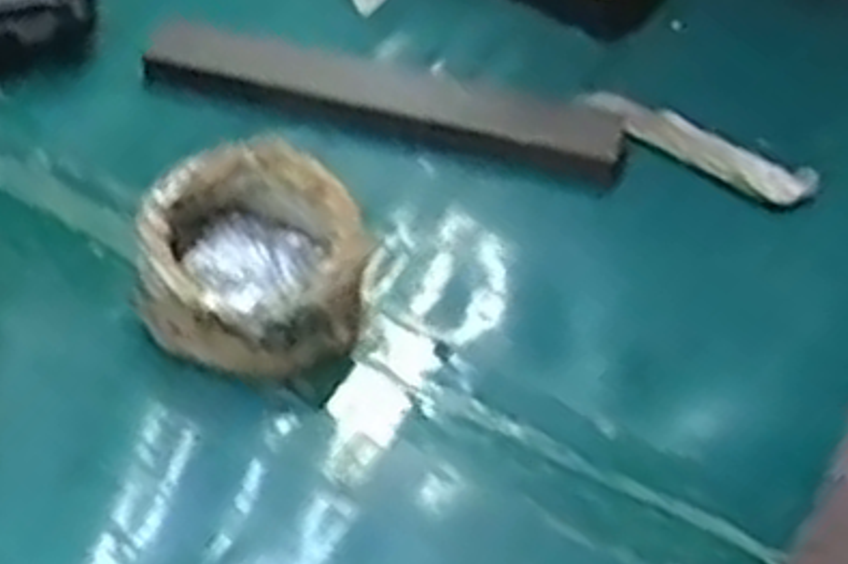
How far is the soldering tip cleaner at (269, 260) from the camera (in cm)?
56.6
